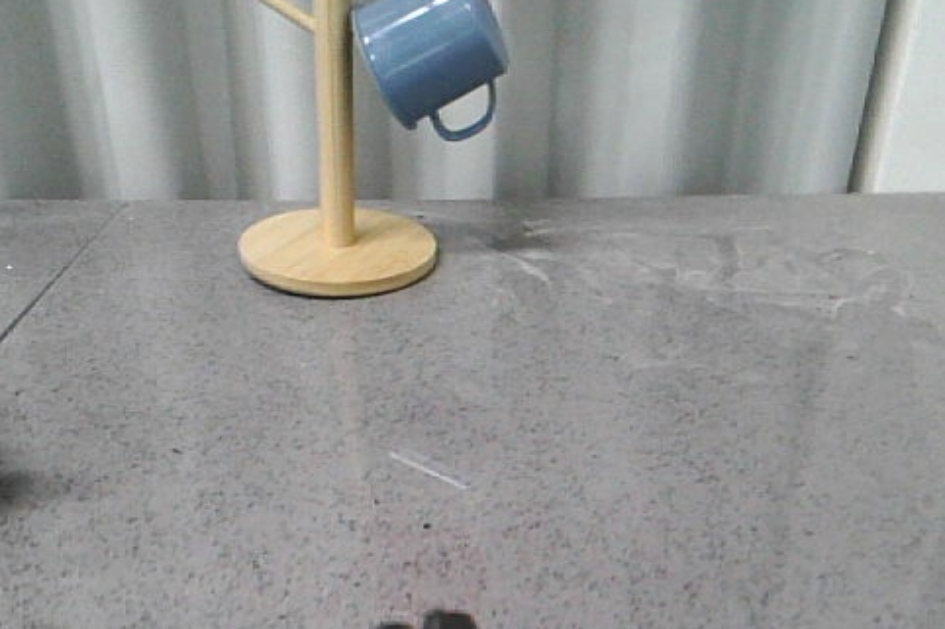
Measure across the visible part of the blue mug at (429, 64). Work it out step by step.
Real size ≈ 7.4 cm
Edges: (379, 87), (501, 33)
Size in the image = √((501 − 379)² + (87 − 33)²) = 133 px
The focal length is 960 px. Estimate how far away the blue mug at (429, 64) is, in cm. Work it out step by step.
Distance from the camera = focal length × real size / size in the image = 960 × 7.4 / 133 = 53.4 cm
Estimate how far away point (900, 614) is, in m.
0.335
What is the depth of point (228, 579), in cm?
35.3
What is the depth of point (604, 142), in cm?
75.9
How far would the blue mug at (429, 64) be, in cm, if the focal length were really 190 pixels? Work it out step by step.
Distance from the camera = focal length × real size / size in the image = 190 × 7.4 / 133 = 10.6 cm
